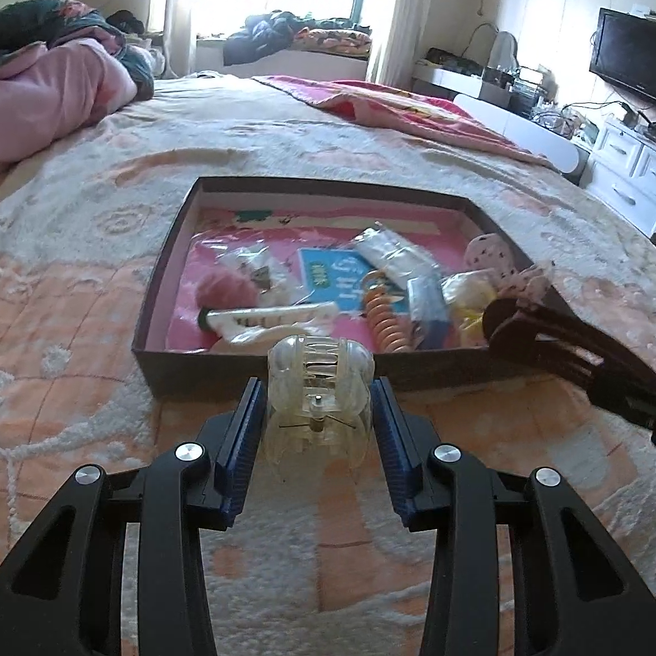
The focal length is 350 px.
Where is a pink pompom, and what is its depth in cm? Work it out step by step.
Location: (225, 288)
Endpoints: (196, 287), (257, 287)
Size in pixels = 257 - 196 = 61 px
True size ≈ 3.6 cm
Depth = focal length * true size / size in pixels = 350 * 3.6 / 61 = 20.7 cm
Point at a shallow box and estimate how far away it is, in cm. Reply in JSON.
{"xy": [259, 207], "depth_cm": 33.7}
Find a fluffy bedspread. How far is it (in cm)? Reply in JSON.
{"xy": [312, 553], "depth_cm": 11.7}
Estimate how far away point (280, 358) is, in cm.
11.3
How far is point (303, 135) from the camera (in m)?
0.566
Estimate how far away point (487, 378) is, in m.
0.203
